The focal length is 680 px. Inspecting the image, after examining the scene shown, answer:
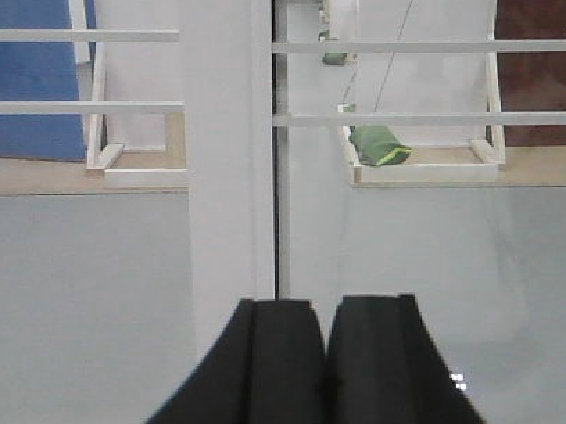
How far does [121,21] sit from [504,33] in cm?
32.2

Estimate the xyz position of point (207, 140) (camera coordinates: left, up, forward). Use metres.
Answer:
(0.058, 0.055, 0.533)

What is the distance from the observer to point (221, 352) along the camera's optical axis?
9.8cm

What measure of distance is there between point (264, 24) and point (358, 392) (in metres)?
0.446

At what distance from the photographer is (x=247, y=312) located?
10.7 centimetres

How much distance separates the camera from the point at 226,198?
0.548 meters

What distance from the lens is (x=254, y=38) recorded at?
19.92 inches

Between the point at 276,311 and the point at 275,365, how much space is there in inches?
0.54

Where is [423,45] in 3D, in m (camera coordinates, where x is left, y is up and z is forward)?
(-0.110, 0.131, 0.529)

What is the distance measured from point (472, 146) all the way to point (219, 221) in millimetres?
216

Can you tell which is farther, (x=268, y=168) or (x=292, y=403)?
(x=268, y=168)

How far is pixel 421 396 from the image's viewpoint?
86mm

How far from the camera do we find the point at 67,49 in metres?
0.632

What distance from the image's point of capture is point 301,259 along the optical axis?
23.40 inches

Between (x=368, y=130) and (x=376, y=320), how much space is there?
46.2 centimetres

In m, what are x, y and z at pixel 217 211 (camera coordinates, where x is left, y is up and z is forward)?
(0.052, 0.000, 0.552)

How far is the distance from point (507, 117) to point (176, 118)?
0.878 ft

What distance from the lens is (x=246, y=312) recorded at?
107 mm

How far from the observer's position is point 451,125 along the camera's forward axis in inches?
21.70

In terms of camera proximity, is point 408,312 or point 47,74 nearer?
point 408,312

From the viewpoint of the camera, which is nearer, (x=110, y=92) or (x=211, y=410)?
(x=211, y=410)
